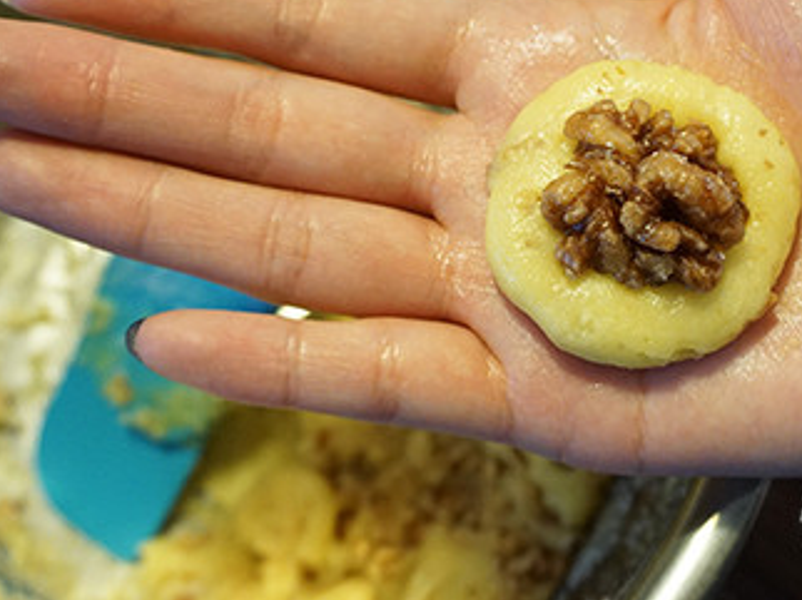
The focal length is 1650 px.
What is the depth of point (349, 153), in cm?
26.2
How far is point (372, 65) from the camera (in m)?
0.268
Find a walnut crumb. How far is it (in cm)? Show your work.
Location: (643, 200)
Edges: (564, 133), (723, 252)
Span in the image = √((723 - 564)² + (252 - 133)²) = 199 px
Actual span ≈ 2.9 cm
Distance = focal length · actual span / span in the image = 1650 · 2.9 / 199 = 24.0 cm
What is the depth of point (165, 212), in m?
0.253
